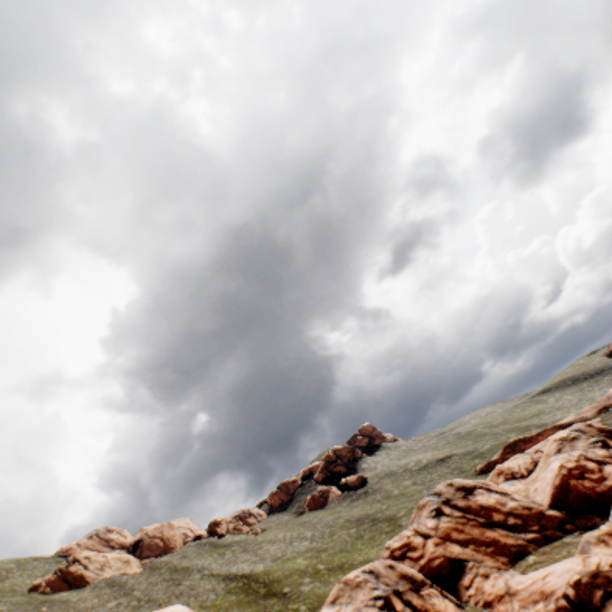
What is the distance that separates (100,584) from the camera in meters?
73.0

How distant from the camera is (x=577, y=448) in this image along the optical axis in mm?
51577

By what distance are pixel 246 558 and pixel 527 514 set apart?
1687 inches

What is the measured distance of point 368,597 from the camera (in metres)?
34.0

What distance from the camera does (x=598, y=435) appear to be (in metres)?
54.0

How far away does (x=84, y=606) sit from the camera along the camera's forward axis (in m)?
64.9

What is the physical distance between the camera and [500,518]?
45.2 meters

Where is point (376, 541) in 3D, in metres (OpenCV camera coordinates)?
(8.82, 30.45, 61.43)

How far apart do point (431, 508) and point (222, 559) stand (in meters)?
39.2

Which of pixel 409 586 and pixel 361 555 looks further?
pixel 361 555

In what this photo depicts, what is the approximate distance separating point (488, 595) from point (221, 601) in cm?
3405

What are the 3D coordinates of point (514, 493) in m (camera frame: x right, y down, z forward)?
(21.65, 20.03, 51.87)

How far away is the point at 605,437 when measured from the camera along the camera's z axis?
51.1 meters

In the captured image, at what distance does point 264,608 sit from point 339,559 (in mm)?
11487

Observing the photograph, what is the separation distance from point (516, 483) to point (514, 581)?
23.6 metres

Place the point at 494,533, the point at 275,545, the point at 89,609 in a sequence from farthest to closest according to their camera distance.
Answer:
the point at 275,545, the point at 89,609, the point at 494,533

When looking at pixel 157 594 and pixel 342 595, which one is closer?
pixel 342 595

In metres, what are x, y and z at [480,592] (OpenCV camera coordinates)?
(13.55, 22.70, 37.85)

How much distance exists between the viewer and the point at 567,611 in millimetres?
30280

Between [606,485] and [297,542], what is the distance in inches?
1751

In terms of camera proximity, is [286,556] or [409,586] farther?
[286,556]

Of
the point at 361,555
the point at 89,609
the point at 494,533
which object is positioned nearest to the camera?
the point at 494,533

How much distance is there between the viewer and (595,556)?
32150 mm
